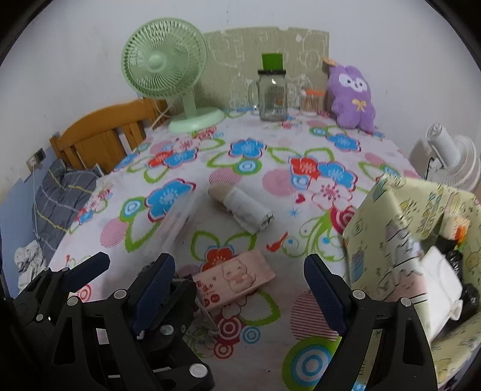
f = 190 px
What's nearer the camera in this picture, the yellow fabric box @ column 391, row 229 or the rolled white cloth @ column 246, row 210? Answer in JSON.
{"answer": "yellow fabric box"}
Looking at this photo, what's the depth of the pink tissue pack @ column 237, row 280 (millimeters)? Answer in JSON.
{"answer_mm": 163}
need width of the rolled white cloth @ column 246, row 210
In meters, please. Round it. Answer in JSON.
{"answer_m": 0.03}
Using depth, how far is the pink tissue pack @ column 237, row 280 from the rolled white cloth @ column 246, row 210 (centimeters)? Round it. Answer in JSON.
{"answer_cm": 8}
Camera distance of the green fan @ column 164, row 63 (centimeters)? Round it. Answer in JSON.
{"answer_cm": 28}
